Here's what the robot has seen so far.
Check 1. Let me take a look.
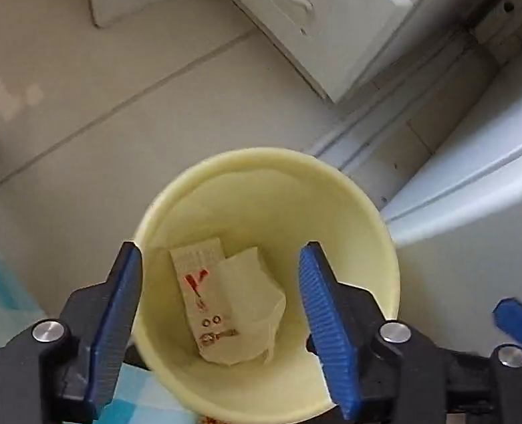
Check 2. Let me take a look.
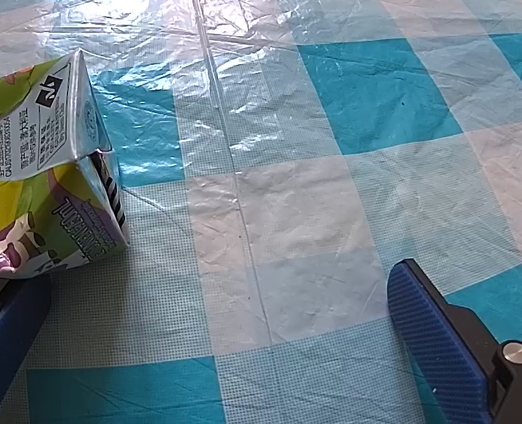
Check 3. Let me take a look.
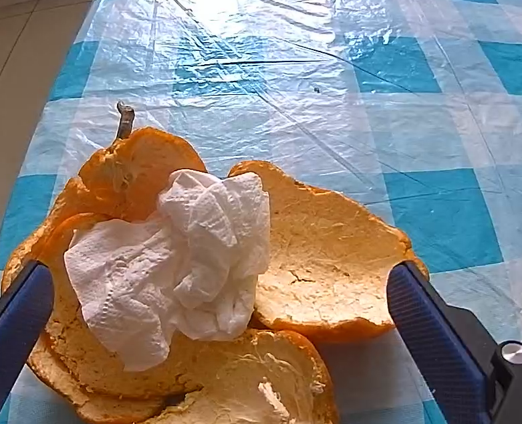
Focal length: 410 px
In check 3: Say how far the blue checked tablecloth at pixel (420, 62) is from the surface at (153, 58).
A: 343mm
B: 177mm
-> B
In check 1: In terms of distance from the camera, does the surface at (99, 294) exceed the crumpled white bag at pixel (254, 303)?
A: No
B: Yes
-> A
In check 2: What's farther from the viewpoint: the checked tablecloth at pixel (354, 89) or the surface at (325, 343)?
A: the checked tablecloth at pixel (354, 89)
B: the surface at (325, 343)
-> A
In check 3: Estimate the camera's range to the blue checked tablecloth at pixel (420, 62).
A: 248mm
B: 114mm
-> A
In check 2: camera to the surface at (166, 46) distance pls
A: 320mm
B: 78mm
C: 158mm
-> C
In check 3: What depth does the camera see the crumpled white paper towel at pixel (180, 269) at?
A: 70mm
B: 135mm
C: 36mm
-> B
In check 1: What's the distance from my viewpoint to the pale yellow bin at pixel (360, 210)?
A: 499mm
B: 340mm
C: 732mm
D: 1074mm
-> B
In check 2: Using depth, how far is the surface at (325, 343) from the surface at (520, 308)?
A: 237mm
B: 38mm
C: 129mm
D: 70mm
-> D
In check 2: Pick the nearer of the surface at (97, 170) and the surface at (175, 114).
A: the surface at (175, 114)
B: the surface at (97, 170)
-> B
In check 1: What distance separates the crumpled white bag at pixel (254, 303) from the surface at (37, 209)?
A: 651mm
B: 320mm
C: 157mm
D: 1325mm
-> B
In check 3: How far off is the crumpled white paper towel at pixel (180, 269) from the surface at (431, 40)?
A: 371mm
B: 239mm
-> B
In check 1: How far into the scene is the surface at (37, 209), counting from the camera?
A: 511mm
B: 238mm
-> A
